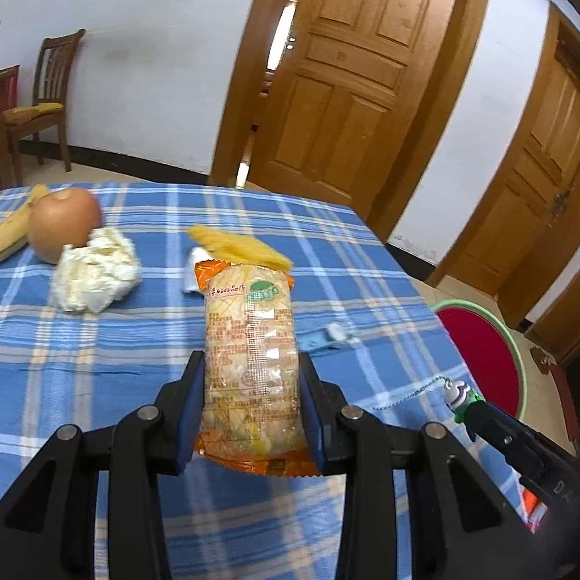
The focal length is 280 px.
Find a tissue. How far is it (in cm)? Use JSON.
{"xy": [95, 274], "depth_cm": 17.6}
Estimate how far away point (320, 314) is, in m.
0.252
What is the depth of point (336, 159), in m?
1.410
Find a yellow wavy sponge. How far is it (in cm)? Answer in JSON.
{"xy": [228, 247], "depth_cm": 21.6}
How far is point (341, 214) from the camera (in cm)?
42.7
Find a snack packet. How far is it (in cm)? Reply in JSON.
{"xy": [251, 419], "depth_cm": 9.7}
